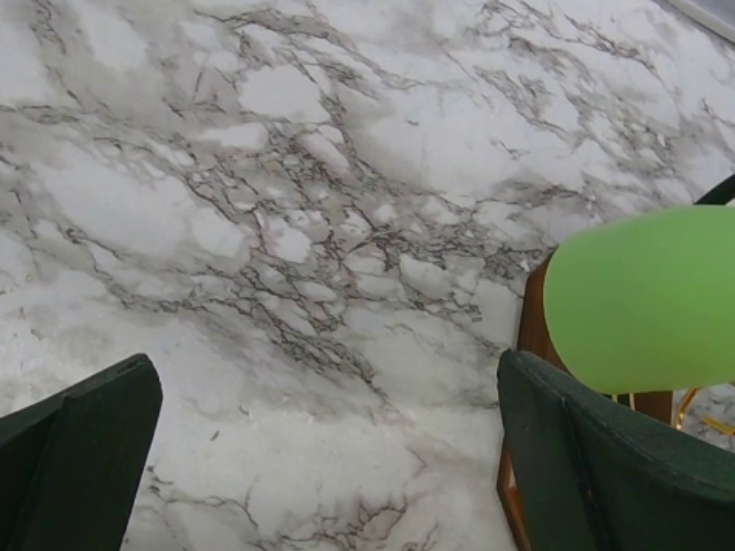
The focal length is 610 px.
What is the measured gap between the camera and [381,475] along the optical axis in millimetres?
350

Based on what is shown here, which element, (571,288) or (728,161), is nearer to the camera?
(571,288)

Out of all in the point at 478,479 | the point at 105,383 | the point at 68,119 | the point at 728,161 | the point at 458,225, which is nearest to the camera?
the point at 105,383

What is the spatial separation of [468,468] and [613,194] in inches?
10.01

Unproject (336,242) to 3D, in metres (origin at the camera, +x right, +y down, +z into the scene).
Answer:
(-0.019, -0.020, 0.373)

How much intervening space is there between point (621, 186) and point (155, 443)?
0.398m

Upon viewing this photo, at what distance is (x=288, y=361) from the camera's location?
0.343 m

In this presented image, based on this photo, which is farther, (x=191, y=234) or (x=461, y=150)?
(x=461, y=150)

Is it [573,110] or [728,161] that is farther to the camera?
[728,161]

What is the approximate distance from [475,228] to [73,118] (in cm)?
25.8

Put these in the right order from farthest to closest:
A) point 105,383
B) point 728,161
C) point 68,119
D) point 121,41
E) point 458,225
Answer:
point 728,161 → point 458,225 → point 121,41 → point 68,119 → point 105,383

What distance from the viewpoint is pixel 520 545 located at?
0.374 m

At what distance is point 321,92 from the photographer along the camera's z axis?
39.5 centimetres

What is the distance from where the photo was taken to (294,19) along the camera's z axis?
1.310 feet

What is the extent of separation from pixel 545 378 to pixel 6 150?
0.300 m

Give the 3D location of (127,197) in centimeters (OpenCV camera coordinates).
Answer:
(-13.0, -4.2, 32.7)

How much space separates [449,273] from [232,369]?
157mm

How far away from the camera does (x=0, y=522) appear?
8.0 cm

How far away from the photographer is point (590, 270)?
0.878 ft

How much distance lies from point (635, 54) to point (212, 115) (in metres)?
0.389

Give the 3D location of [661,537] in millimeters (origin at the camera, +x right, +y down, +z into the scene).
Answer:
(36, 32, 72)

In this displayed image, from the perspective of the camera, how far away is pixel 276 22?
0.393 meters

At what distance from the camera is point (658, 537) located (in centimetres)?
7.3
